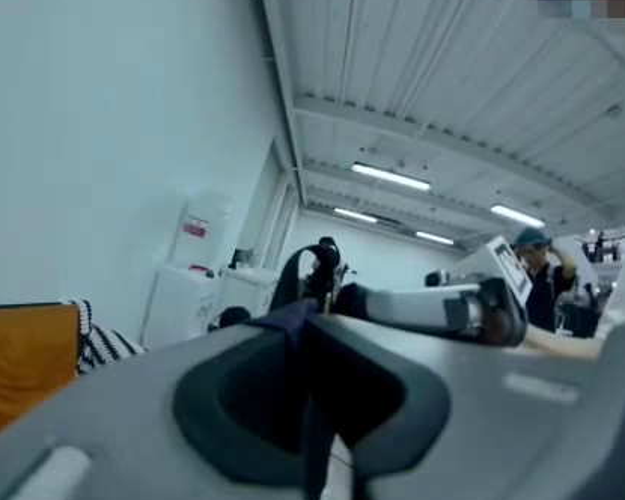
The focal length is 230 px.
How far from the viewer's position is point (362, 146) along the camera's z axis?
327.5 cm

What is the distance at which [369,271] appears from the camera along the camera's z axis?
17.110ft

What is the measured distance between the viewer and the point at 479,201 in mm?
3864

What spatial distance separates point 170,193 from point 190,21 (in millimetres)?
991

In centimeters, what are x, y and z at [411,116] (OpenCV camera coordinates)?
(121.3, -152.0, 229.2)

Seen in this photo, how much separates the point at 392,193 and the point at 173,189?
12.573 ft

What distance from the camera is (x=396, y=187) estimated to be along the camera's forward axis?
4.069m

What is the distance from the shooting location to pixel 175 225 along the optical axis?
51.34 inches

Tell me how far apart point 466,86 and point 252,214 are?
123.45 inches

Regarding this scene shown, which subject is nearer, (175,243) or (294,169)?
(175,243)

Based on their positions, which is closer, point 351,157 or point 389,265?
point 351,157

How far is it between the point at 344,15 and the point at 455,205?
13.007ft

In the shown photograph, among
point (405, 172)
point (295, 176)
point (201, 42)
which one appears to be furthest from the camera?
point (295, 176)

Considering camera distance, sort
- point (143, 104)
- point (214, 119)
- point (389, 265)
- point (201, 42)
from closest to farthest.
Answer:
point (143, 104) → point (201, 42) → point (214, 119) → point (389, 265)

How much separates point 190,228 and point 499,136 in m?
3.292

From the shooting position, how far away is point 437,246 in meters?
5.240

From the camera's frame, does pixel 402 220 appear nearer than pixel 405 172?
No

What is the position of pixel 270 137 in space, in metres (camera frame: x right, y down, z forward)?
(-0.513, -1.380, 2.541)

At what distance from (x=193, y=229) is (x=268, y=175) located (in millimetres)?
2590

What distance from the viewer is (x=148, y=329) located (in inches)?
47.85

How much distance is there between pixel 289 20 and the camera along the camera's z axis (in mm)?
1338

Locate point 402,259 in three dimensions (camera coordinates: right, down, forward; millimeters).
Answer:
(2095, 265, 5224)

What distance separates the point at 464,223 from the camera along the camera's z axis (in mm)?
4848
